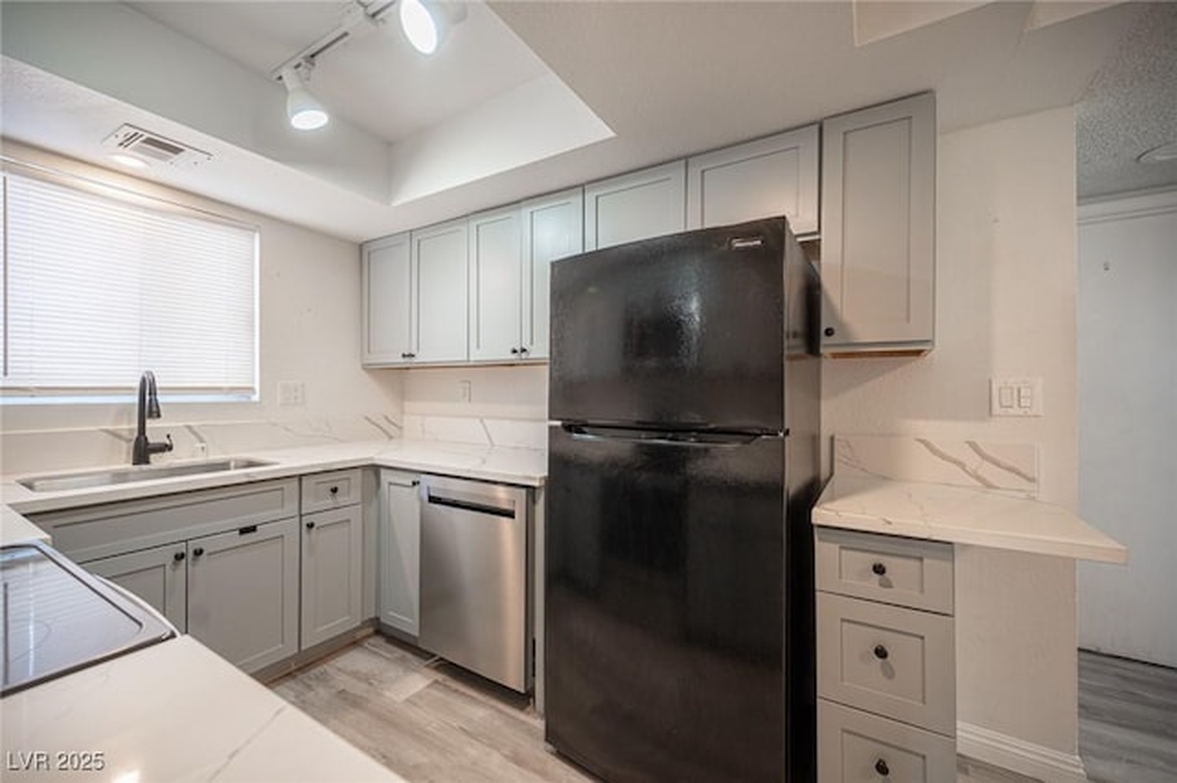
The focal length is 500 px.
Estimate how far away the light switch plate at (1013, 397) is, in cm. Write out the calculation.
Edge pixels: (990, 397), (1042, 397)
Physical span ≈ 17.6 cm
Apparent span = 1042 - 990 = 52 px
Depth = focal length * physical span / apparent span = 500 * 17.6 / 52 = 169.2 cm
